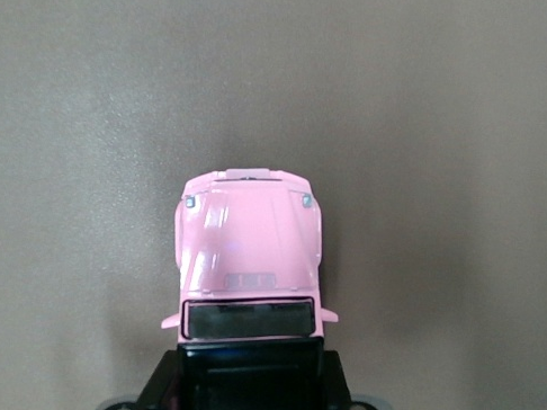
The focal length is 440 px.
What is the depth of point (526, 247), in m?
0.188
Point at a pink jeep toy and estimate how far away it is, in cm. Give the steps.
Position in the image: (248, 224)
Edge pixels: (241, 169), (250, 339)
Size in pixels = sqrt((250 - 241)^2 + (339 - 169)^2) = 170 px
Actual size: about 5.9 cm
Distance from the camera = focal length * actual size / size in pixels = 440 * 5.9 / 170 = 15.3 cm
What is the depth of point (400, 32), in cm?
17.9
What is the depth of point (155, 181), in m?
0.173
